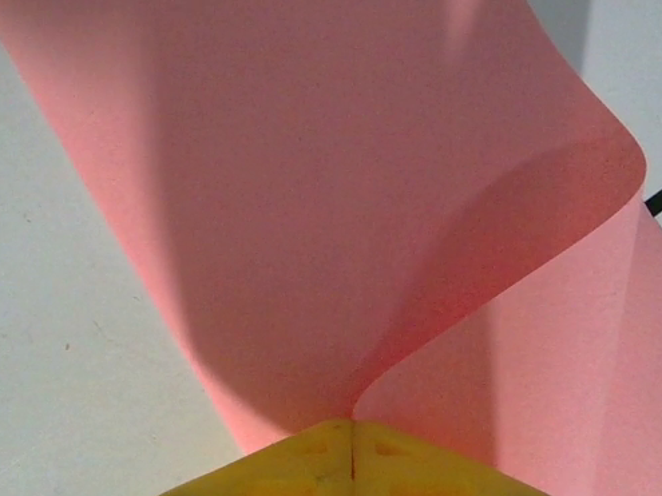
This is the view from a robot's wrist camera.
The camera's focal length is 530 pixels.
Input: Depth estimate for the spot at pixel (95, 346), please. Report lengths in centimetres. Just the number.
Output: 9.6
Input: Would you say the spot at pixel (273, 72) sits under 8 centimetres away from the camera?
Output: No.
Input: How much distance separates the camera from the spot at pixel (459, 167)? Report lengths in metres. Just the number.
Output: 0.108
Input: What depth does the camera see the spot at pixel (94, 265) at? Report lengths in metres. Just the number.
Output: 0.097
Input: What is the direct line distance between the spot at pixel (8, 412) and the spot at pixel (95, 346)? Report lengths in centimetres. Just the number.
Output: 1.8
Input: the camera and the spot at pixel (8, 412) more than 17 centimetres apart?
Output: No.
